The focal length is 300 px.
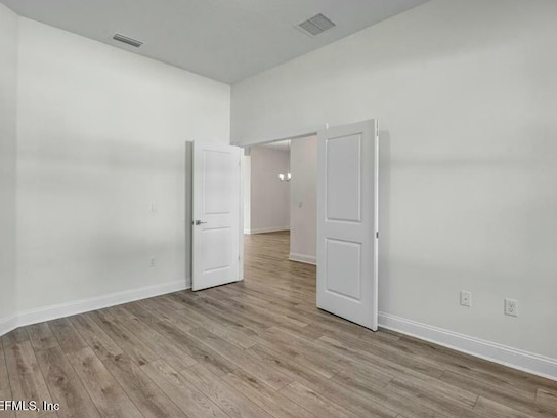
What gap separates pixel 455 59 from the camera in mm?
2659

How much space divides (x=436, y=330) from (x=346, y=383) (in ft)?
3.78

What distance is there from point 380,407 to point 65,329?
2.94 m

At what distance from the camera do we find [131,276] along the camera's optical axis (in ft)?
12.4

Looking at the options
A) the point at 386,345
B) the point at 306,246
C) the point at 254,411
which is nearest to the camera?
the point at 254,411

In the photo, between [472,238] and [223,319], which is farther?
[223,319]

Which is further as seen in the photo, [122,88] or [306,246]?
[306,246]

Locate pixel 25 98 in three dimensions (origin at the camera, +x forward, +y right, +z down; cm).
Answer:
(299, -258, -112)

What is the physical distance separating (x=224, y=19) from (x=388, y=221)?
2656mm

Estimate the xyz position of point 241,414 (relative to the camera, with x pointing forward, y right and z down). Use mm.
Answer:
(1829, -228, 1245)

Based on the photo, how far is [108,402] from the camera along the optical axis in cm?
191

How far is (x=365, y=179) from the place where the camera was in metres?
3.08

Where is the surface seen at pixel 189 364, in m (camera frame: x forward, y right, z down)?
(2.37, -0.70, 1.23)

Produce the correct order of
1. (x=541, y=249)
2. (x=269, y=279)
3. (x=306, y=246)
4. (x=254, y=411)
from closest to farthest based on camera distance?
1. (x=254, y=411)
2. (x=541, y=249)
3. (x=269, y=279)
4. (x=306, y=246)

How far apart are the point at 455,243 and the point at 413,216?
16.6 inches

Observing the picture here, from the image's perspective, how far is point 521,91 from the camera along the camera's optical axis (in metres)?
2.36

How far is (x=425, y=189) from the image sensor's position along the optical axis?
2.85 meters

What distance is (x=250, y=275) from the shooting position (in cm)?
514

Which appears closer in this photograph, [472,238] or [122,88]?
[472,238]

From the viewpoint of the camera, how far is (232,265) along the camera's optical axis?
4643 mm

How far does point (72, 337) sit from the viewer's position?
278 cm

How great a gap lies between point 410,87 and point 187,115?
9.63 feet

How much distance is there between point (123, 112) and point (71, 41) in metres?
0.86
